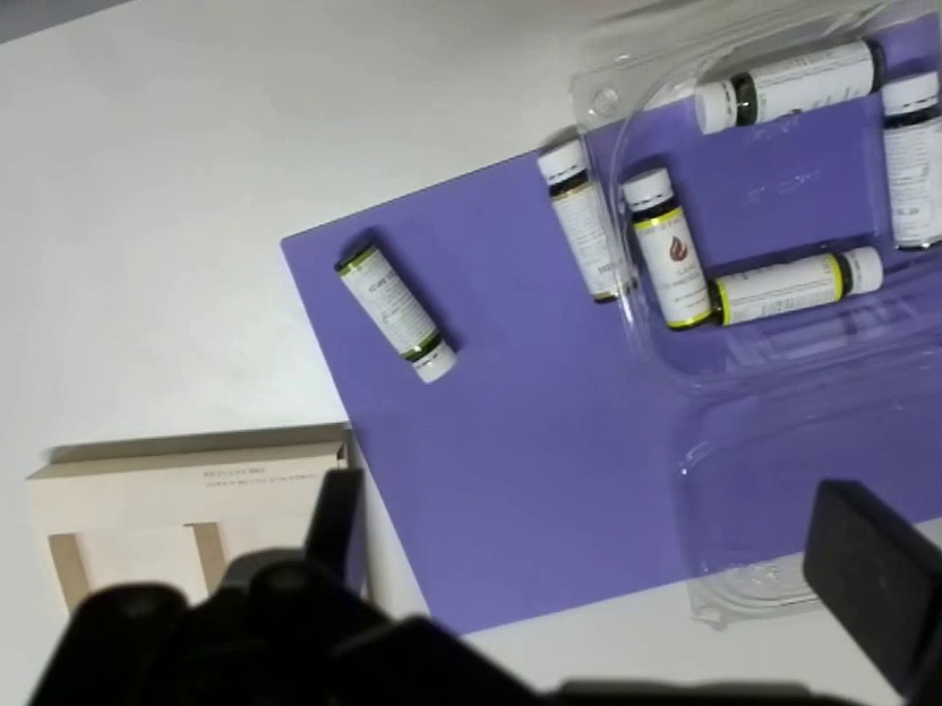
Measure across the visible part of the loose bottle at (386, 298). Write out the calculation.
True size ≈ 7.8 cm
Opposite edges: (353, 254), (443, 375)
Apparent size = √((443 − 353)² + (375 − 254)²) = 151 px
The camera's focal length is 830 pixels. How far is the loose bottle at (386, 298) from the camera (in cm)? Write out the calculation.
Depth = focal length × true size ÷ apparent size = 830 × 7.8 ÷ 151 = 42.9 cm
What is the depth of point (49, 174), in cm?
43.5
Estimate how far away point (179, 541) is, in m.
0.498
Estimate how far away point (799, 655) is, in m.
0.516
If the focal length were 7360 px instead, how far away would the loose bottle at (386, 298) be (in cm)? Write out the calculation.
Depth = focal length × true size ÷ apparent size = 7360 × 7.8 ÷ 151 = 380.2 cm
